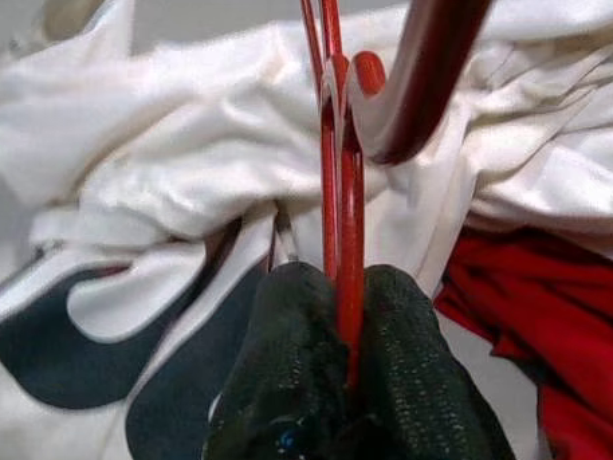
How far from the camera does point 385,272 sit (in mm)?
85

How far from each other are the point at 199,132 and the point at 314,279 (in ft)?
0.562

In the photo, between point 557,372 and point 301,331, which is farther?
point 557,372

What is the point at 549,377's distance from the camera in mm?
212

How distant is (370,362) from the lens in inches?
2.63

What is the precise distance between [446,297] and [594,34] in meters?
0.124

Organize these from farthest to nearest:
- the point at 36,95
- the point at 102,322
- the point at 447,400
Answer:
the point at 36,95
the point at 102,322
the point at 447,400

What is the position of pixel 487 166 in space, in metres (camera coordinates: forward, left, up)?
(0.210, -0.069, 0.024)

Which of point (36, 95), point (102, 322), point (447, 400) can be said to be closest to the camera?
point (447, 400)

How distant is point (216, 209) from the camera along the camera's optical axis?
0.207m

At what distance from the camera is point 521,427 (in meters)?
0.206

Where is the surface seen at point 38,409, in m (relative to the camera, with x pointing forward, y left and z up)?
(0.186, 0.094, -0.063)

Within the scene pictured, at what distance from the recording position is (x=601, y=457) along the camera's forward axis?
6.65 inches

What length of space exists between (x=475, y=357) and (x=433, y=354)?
175 mm

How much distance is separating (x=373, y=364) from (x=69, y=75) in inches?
9.81

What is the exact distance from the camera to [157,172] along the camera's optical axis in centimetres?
23.5

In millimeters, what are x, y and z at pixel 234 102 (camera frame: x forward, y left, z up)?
(232, 31, 54)

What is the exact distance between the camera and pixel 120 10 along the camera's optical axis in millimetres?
290

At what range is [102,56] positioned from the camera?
0.276 metres

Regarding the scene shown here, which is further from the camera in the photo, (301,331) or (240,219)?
(240,219)

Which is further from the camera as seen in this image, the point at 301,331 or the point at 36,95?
the point at 36,95

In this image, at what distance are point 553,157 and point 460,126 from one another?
3.8 cm
